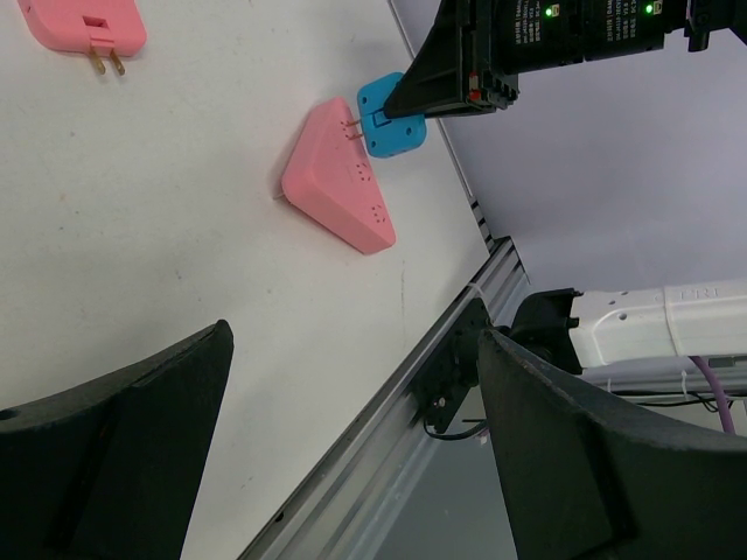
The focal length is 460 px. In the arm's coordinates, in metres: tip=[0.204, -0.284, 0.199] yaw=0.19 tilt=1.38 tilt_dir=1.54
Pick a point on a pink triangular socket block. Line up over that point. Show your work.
Pink triangular socket block: at (336, 188)
Going straight down, the gripper lands at: (116, 392)
Offset right in the picture ≈ 0.117 m
Offset up in the picture ≈ 0.179 m
Picture right, in the arm's axes = (cos(yaw), sin(yaw)) = (cos(0.19), sin(0.19)) = (0.982, 0.189)
Picture up, in the arm's axes = (-sin(yaw), cos(yaw)) = (-0.189, 0.982)
Move = offset right × picture right + offset up × picture up = 0.117 × (0.982, 0.189) + 0.179 × (-0.189, 0.982) = (0.081, 0.198) m
New position = tip + move = (0.204, -0.284) + (0.081, 0.198) = (0.285, -0.086) m
Length of the move = √(0.081² + 0.198²) = 0.214 m
Already lined up (within 0.02 m)? 0.214 ≥ 0.02, so no
